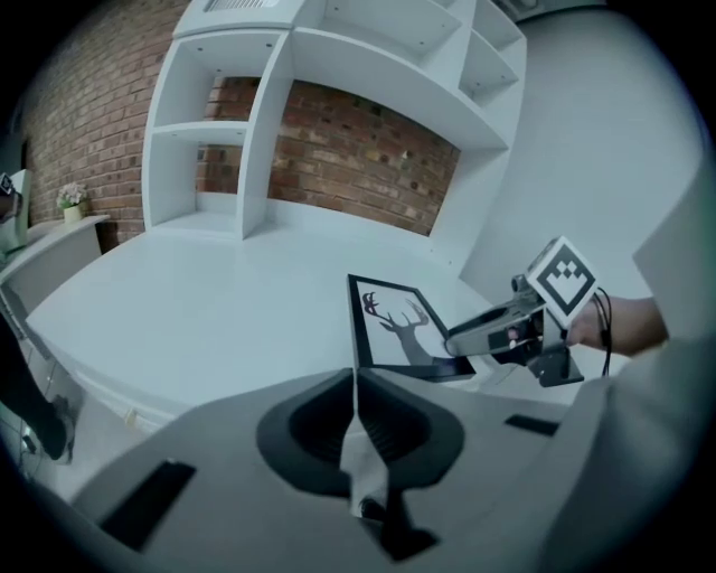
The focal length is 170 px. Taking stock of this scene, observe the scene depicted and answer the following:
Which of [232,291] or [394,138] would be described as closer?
[232,291]

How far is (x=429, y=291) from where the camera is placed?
381mm

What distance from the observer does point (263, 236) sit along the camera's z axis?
1.292ft

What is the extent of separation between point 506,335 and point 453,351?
0.068 meters

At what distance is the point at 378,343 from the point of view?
0.607ft

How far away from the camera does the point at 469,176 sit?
20.50 inches

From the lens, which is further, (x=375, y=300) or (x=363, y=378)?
(x=375, y=300)

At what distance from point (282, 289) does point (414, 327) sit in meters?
0.198

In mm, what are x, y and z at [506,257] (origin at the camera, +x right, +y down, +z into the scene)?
(533, -104, 481)

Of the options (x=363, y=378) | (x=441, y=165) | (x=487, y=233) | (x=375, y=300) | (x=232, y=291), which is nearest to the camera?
(x=363, y=378)

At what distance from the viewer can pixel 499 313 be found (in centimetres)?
19.6

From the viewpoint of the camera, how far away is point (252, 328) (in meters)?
0.162

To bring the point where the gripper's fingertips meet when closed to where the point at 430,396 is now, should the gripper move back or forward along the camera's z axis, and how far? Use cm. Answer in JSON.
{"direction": "back", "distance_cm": 4.3}

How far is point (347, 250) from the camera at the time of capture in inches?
18.48

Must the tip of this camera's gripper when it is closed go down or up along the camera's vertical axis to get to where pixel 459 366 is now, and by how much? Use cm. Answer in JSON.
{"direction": "down", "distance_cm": 4.5}

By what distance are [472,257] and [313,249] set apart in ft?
1.792

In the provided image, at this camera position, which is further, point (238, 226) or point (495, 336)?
point (238, 226)

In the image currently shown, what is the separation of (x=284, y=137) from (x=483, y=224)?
76.3cm

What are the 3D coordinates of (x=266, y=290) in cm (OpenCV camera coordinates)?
(-12.7, 0.4, 22.4)

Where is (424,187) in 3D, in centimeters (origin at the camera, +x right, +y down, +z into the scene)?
(31.5, -46.2, 68.3)

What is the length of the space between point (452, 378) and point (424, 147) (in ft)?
2.776

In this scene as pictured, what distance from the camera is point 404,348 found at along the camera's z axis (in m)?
0.186

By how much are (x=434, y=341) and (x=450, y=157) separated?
0.868 m

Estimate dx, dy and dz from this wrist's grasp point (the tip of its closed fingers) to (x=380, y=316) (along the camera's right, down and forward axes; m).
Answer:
(0.026, -0.014, 0.119)

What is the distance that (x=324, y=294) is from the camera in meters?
0.255

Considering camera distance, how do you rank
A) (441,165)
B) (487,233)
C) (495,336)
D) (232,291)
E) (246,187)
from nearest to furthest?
(495,336)
(232,291)
(246,187)
(487,233)
(441,165)

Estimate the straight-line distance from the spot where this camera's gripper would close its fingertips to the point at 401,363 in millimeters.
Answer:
73
